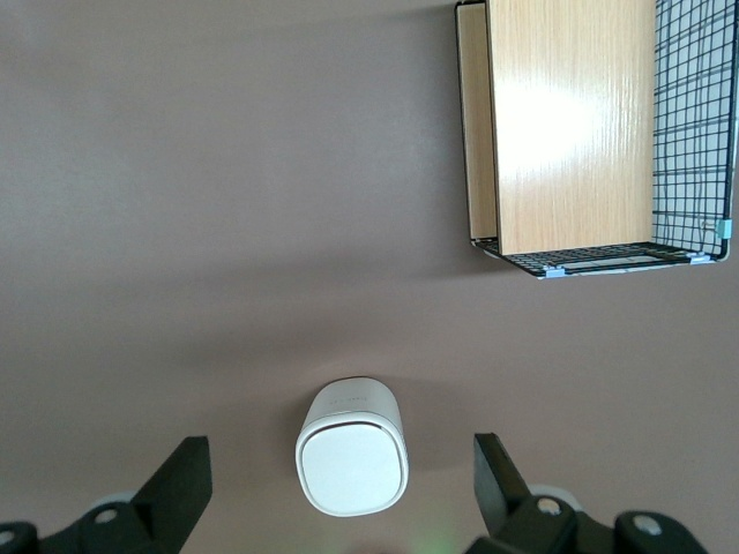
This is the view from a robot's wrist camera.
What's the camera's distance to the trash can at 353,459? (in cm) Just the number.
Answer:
53.4
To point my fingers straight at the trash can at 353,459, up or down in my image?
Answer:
down
